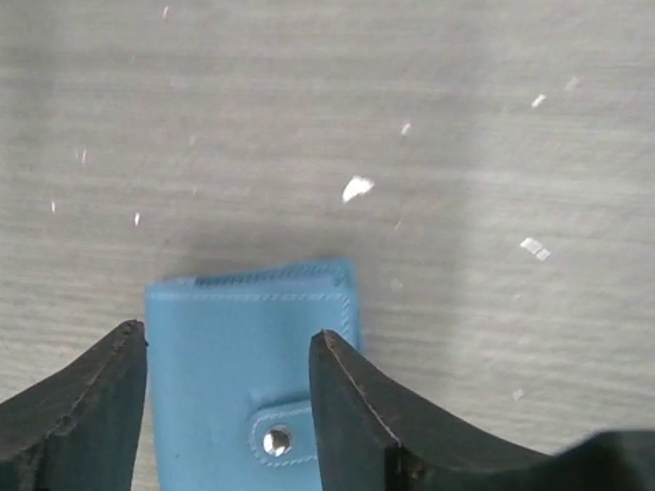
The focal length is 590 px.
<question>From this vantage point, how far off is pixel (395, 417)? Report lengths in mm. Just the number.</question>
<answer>90</answer>
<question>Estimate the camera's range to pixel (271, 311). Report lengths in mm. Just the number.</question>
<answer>202</answer>
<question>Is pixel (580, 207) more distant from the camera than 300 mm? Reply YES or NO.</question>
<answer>NO</answer>
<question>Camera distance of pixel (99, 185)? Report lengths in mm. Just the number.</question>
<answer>221</answer>
